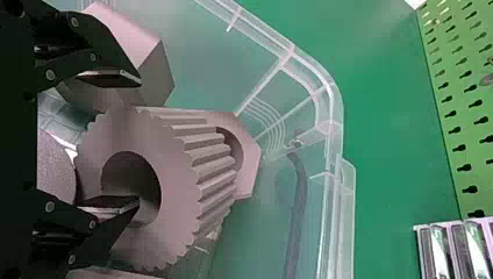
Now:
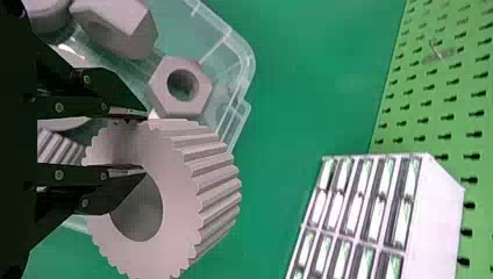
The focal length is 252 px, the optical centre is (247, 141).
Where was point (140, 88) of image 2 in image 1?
hidden
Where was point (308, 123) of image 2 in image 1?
[380, 181]
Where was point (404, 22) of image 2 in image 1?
[429, 53]
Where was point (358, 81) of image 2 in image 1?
[413, 119]
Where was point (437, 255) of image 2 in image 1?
out of view
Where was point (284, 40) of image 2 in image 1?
hidden
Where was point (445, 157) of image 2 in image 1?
out of view
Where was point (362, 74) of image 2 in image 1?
[413, 111]
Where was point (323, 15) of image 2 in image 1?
[353, 52]
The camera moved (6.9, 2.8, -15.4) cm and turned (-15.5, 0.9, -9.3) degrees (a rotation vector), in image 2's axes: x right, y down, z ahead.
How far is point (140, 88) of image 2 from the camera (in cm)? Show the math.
In image 1: hidden, so can't triangulate
Depth by eye ≈ 39.0 cm
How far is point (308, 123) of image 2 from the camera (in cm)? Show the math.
In image 1: (380, 181)
Lens distortion: small
With the camera's turn undone = (380, 181) rotated by (15.5, -0.9, 9.3) degrees = (370, 133)
Parallax in x = 370 − 308 = 62 px
Pixels from centre = 370 − 247 = 123 px
Depth = (focal length × move right − pixels from centre × move ahead) / parallax = (252 × 6.9 − 123 × (-15.4)) / 62 = (1738.8 − (-1894.2)) / 62 = 3633 / 62 = 58.6 cm
